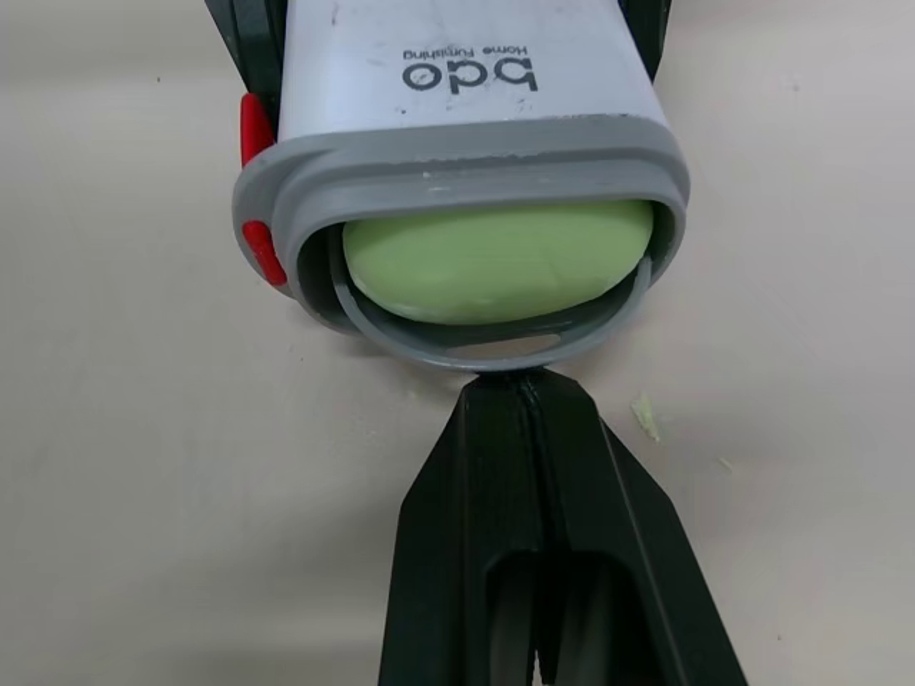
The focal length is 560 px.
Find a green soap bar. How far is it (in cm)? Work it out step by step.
Position in the image: (501, 263)
Edge pixels: (351, 275), (642, 256)
Apparent span = sqrt((642 - 351)^2 + (275 - 256)^2) = 292 px
True span ≈ 4.5 cm
Distance = focal length * true span / apparent span = 560 * 4.5 / 292 = 8.6 cm
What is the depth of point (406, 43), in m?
0.087
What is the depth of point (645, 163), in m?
0.079
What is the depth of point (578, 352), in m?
0.089
